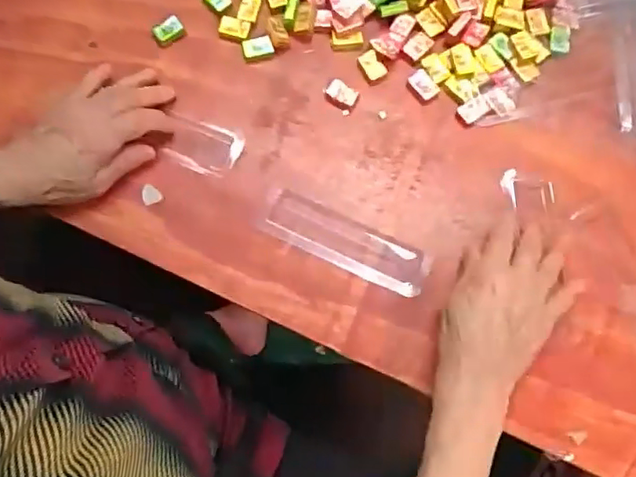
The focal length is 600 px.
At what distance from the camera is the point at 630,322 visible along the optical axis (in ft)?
1.51

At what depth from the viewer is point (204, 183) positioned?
0.49 meters

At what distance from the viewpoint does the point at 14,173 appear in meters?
0.45

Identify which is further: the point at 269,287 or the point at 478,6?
the point at 478,6

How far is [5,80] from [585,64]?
0.50 m

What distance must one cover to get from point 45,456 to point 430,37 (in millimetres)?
428

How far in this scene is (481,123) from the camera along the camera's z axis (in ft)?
1.64

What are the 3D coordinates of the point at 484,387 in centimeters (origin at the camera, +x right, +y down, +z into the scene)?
(10.9, 9.8, 39.5)

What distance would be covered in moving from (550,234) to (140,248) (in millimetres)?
322

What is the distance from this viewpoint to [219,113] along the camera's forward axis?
0.51 m

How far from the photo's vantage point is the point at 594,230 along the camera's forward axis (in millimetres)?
469

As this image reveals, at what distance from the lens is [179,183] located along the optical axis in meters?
0.49

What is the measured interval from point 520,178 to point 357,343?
0.18m

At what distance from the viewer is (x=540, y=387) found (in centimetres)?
44.5

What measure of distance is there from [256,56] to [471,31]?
0.19 meters

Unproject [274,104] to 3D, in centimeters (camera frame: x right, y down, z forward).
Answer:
(-3.7, -11.3, 50.8)

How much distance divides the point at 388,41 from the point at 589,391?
0.32m

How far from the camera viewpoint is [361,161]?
0.50 m

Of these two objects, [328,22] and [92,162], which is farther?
[328,22]

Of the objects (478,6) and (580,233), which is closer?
(580,233)

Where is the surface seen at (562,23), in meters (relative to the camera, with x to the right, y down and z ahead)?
(0.211, -0.186, 0.519)
